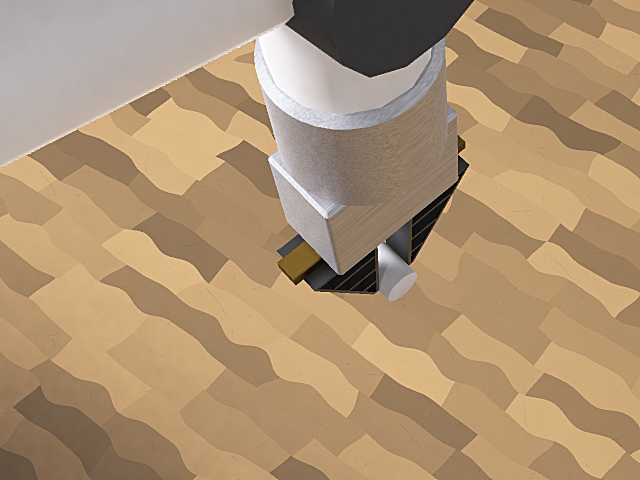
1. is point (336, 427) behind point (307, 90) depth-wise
Yep
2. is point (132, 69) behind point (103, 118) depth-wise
Nope
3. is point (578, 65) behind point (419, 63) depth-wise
Yep
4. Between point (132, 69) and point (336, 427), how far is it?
144.5 centimeters
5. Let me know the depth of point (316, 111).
Close to 37.3 centimeters.
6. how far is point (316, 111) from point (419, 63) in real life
About 3.5 centimeters, straight-line.
